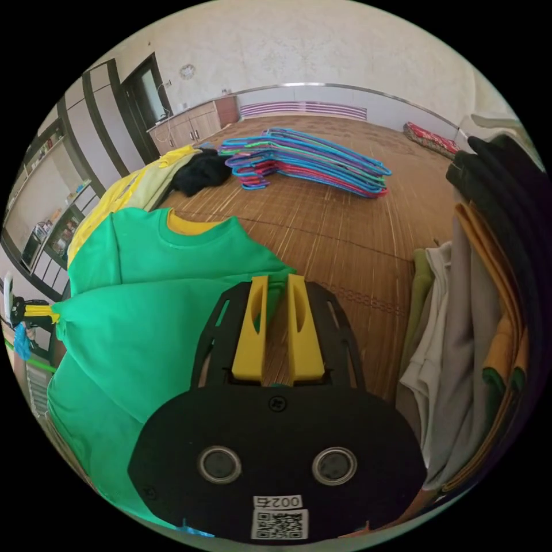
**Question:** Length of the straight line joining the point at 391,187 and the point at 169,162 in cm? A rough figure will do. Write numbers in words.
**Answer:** Seventy-one centimetres.

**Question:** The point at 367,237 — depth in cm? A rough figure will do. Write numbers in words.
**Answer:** Twenty-seven centimetres.

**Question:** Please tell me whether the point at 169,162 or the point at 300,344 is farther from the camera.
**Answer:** The point at 169,162.

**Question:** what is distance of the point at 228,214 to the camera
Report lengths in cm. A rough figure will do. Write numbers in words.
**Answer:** Thirty-three centimetres.

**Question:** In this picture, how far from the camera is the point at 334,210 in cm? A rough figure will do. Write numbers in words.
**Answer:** Thirty-one centimetres.

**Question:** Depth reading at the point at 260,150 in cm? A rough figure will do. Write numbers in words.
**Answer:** Thirty-one centimetres.

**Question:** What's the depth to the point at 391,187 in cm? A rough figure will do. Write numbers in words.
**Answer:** Thirty-six centimetres.

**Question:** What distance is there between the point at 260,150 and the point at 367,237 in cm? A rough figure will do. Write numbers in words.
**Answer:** Thirty-one centimetres.

